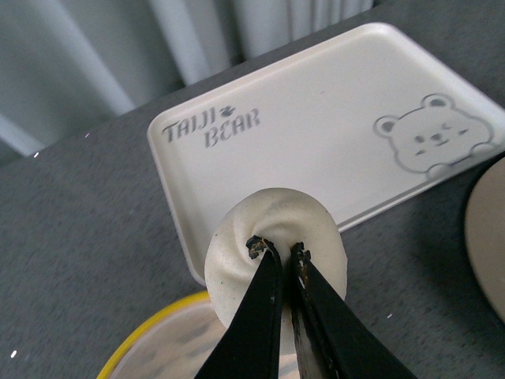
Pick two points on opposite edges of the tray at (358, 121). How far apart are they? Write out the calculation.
Real span: about 38.4 cm
Opposite edges: (169, 206), (463, 80)
Apparent span = sqrt((463 - 169)^2 + (206 - 80)^2) = 320 px
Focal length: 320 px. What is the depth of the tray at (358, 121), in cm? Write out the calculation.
Depth = focal length * real span / apparent span = 320 * 38.4 / 320 = 38.4 cm
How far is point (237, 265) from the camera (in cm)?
10.3
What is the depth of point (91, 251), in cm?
37.0
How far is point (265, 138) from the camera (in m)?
0.416
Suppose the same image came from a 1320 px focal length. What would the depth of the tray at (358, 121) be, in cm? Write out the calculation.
Depth = focal length * real span / apparent span = 1320 * 38.4 / 320 = 158.4 cm
